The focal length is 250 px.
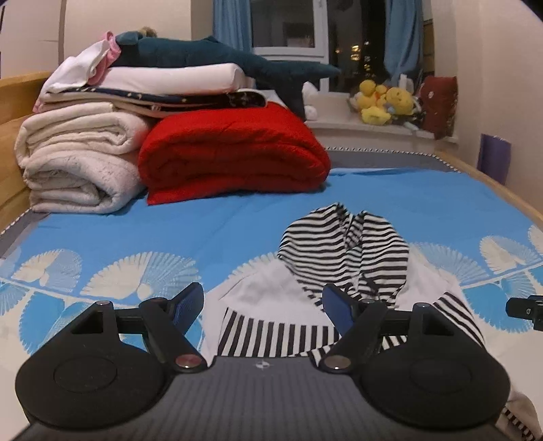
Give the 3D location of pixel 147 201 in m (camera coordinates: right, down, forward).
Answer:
(-0.376, -0.079, 0.736)

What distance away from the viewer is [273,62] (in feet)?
2.456

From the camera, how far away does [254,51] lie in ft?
5.263

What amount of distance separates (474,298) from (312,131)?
1.024m

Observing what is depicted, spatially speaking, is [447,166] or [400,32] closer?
[447,166]

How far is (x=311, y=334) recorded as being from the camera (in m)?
0.331

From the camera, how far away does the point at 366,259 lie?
440mm

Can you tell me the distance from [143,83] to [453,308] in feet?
3.235

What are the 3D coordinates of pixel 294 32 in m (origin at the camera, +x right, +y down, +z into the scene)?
(0.224, -1.525, 1.538)

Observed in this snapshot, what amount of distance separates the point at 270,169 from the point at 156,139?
0.339 meters

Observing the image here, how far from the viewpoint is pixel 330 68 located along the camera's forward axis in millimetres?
684

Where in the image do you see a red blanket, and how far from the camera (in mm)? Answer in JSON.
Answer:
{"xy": [233, 152], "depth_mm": 664}

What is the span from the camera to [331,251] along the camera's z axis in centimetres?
47.3

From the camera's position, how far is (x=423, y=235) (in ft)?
1.783

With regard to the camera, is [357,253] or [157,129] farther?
[157,129]

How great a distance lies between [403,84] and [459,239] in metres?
1.379

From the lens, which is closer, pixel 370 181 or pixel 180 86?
pixel 180 86

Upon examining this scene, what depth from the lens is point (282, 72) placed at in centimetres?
73.9
